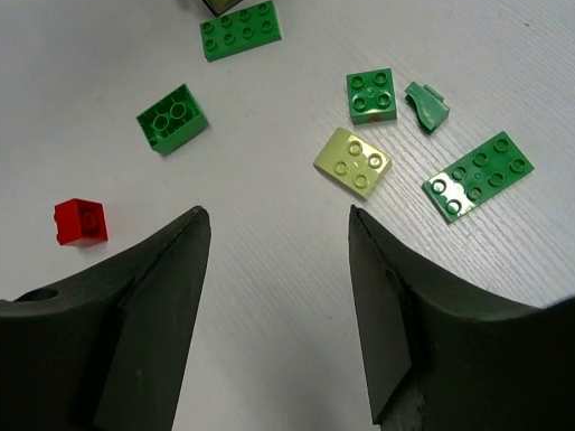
Q1. After a vertical flip (top swapped with bottom), which half of the image would the green brick near (x=493, y=165) be in, right or left?
A) left B) right
A1. B

Q2. Was the camera aimed too far right to have the red lego near (x=78, y=217) centred?
A) yes B) no
A2. A

Q3. Is the red lego near (x=78, y=217) neither right of the centre nor in the exact middle of the photo?
A) no B) yes
A3. B

Q4. Of the green brick near (x=493, y=165) or the yellow-green lego near (x=347, y=159), which one would someone be wrong to call the one on the left in this photo?
A) the yellow-green lego B) the green brick
A4. B

